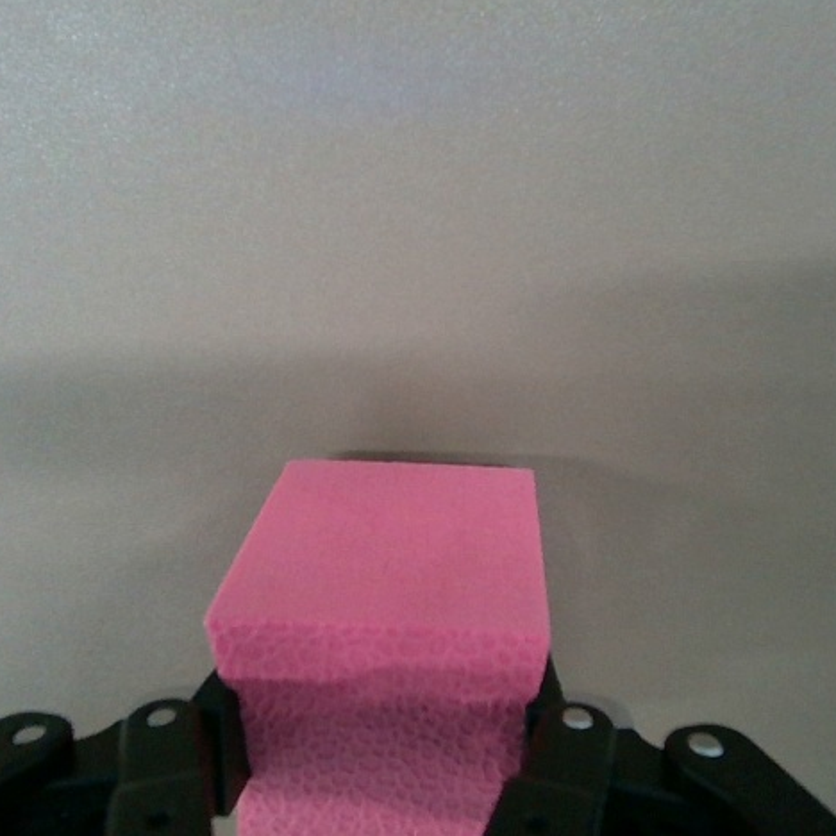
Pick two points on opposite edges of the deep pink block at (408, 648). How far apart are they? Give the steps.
Actual span ≈ 5.9 cm
Edges: (211, 648), (547, 648)
Span in the image = 547 − 211 = 336 px
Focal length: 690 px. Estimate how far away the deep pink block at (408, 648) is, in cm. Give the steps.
Distance = focal length × actual span / span in the image = 690 × 5.9 / 336 = 12.1 cm
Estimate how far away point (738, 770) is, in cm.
10.1
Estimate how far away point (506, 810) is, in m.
0.086
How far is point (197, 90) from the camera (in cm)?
15.1
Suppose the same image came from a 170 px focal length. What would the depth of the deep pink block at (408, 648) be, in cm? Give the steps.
Distance = focal length × actual span / span in the image = 170 × 5.9 / 336 = 3.0 cm
